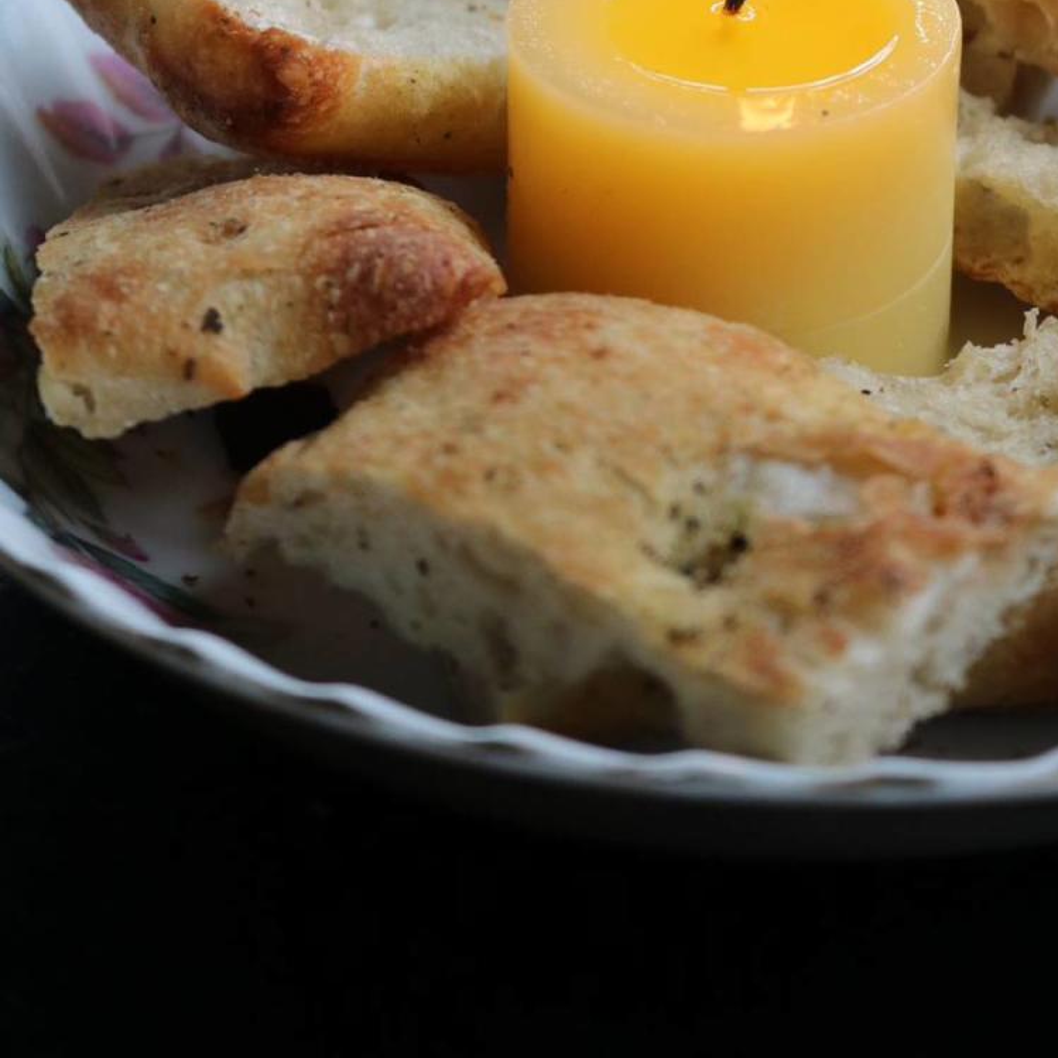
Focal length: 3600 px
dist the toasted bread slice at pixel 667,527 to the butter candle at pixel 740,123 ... 2.3 in
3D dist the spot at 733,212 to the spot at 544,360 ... 1.4 in
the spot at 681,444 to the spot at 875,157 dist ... 2.0 in
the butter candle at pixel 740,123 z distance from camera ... 15.4 in
